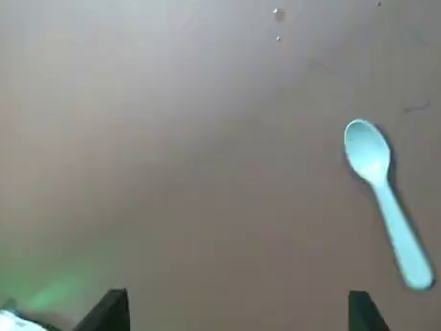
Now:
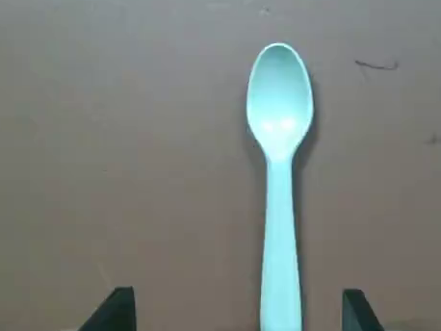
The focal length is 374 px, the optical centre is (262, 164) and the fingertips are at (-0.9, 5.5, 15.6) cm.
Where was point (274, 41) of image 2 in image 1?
[351, 119]
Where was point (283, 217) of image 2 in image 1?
[394, 215]
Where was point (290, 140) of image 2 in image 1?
[382, 171]
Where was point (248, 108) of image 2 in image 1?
[351, 161]
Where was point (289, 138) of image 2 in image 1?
[381, 169]
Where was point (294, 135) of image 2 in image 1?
[383, 167]
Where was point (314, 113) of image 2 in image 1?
[389, 148]
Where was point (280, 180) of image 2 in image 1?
[385, 195]
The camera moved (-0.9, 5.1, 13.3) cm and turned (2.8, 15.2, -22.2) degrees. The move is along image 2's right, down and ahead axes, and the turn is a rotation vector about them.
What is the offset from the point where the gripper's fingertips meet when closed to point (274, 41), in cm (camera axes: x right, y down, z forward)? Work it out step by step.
Same point in image 1: (351, 119)
Lens distortion: small
Corrected for the turn = (351, 119) rotated by (-2.8, -15.2, 22.2) degrees = (259, 155)
Disparity in y = 155 - 41 = 114 px
Pixels from centre = 155 - 164 = -9 px
Depth = (focal length * move down - pixels from centre * move ahead) / disparity = (374 * 5.1 - (-9) * 13.3) / 114 = (1907.4 - (-119.7)) / 114 = 2027.1 / 114 = 17.8 cm
Right of the camera = (x - centre x) * depth / focal length = (274 - 262) * 17.8 / 374 = 0.6 cm
Down from the camera = (y - centre y) * depth / focal length = (41 - 164) * 17.8 / 374 = -5.9 cm
From the fingertips = (right, down, depth) - fingertips = (0.6, -5.9, 17.8) - (-0.9, 5.5, 15.6) = (1.5, -11.4, 2.2) cm
Between the fingers? no
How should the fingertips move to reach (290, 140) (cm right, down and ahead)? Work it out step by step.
Same point in image 1: (382, 171)
Lens distortion: small
Corrected for the turn = (382, 171) rotated by (-2.8, -15.2, 22.2) degrees = (267, 213)
Disparity in y = 213 - 140 = 73 px
Pixels from centre = 213 - 164 = 49 px
Depth = (focal length * move down - pixels from centre * move ahead) / disparity = (374 * 5.1 - 49 * 13.3) / 73 = (1907.4 - 651.7) / 73 = 1255.7 / 73 = 17.2 cm
Right of the camera = (x - centre x) * depth / focal length = (290 - 262) * 17.2 / 374 = 1.3 cm
Down from the camera = (y - centre y) * depth / focal length = (140 - 164) * 17.2 / 374 = -1.1 cm
From the fingertips = (right, down, depth) - fingertips = (1.3, -1.1, 17.2) - (-0.9, 5.5, 15.6) = (2.2, -6.6, 1.6) cm
Between the fingers? no
